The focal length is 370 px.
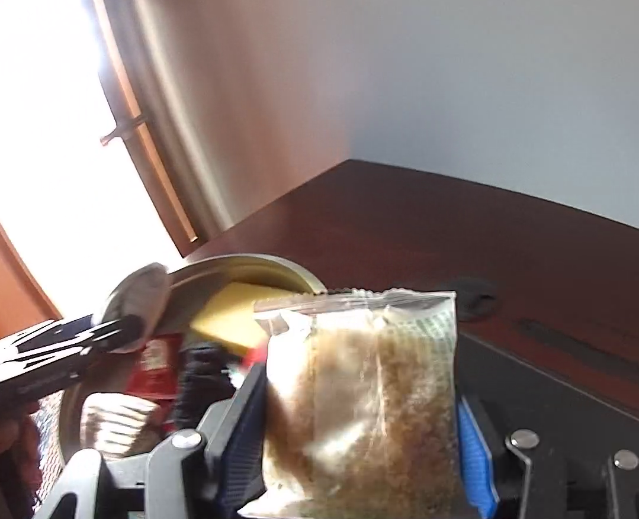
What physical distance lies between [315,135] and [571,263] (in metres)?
0.595

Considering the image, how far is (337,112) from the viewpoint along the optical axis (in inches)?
26.12

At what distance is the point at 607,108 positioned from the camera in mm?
282

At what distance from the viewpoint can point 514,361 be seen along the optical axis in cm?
24.8

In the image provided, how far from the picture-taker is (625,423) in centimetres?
16.7

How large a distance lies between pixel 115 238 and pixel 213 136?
1.653 feet

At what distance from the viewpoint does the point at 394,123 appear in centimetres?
56.8

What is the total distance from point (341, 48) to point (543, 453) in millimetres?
640

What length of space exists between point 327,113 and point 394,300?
0.642 m

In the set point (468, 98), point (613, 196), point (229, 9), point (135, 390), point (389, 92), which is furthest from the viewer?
point (229, 9)

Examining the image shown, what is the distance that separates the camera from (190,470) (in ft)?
0.234

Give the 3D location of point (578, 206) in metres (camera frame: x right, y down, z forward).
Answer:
(0.334, -0.075, 0.379)

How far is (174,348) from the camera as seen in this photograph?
0.330 metres

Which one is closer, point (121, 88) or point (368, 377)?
point (368, 377)

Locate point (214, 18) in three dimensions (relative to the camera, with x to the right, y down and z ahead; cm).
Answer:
(-29.7, -64.7, 78.7)

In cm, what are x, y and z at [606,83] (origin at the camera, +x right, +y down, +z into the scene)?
(30.5, -20.0, 26.7)

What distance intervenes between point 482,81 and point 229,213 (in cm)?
134.5

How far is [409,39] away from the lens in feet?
1.455

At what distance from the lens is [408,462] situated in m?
0.085

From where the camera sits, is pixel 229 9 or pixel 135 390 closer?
pixel 135 390

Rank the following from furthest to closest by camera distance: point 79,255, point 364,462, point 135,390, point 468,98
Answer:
point 79,255, point 468,98, point 135,390, point 364,462

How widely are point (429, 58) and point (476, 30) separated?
91 millimetres

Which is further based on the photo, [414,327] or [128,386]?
[128,386]
